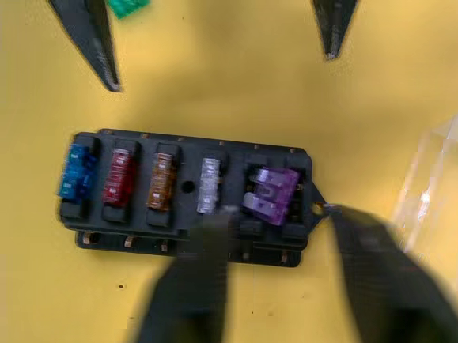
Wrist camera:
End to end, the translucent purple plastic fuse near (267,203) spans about 0.02 m.
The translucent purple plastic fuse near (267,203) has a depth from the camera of 0.11 m.
